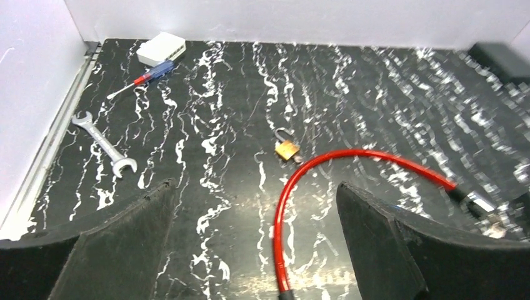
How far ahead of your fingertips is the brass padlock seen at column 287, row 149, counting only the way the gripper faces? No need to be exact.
24 centimetres
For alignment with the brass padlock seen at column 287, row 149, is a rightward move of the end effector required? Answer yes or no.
Yes
